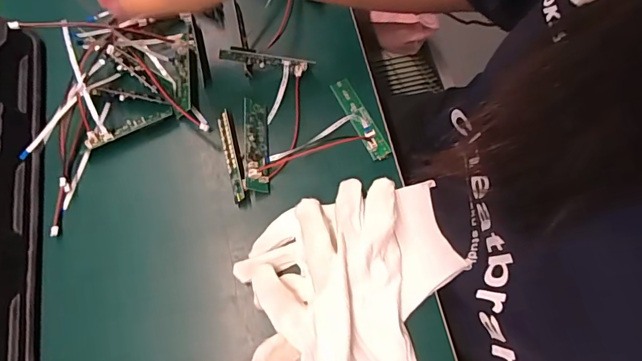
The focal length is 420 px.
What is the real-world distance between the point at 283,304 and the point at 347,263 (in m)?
0.06

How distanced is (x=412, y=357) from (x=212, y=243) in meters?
0.18

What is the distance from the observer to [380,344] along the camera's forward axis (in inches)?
11.96

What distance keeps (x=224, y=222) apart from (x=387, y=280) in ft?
0.46

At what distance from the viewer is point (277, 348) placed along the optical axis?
31.1cm

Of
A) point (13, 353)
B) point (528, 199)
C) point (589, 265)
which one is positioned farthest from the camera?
point (13, 353)

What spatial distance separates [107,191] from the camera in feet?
1.21

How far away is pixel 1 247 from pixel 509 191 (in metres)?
0.37

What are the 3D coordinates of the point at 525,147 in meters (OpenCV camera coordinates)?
(0.118, -0.019, 0.245)

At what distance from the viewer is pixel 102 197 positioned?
0.37 metres

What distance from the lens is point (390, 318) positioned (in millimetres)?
311

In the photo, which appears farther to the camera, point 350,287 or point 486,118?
point 350,287

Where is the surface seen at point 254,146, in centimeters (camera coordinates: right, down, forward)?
(-5.6, -2.8, 35.6)

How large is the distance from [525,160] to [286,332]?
195mm

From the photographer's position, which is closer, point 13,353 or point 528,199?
point 528,199

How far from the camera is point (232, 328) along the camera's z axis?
0.33m

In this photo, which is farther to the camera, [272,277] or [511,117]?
[272,277]

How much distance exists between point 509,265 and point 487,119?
0.10 meters

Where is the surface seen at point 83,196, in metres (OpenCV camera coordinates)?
(-0.203, 0.013, 0.363)

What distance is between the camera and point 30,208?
0.34m

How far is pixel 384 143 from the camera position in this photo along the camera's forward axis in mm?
365

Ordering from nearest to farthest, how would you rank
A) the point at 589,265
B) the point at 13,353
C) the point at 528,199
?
the point at 589,265 < the point at 528,199 < the point at 13,353

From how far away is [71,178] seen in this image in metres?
0.36
